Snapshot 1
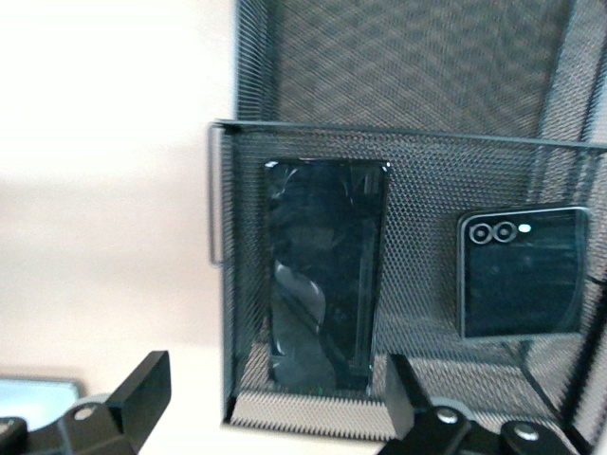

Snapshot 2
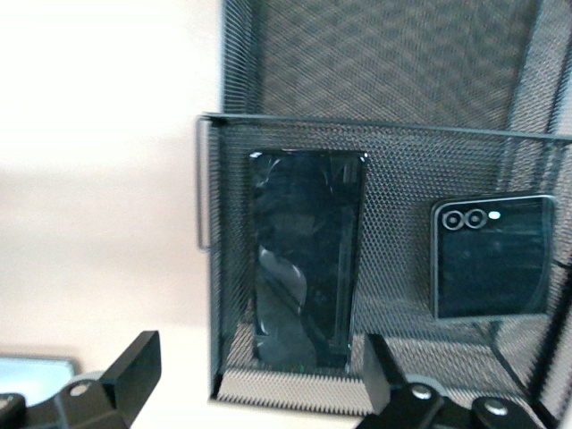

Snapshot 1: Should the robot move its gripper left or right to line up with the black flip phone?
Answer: right
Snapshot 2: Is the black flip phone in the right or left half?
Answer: right
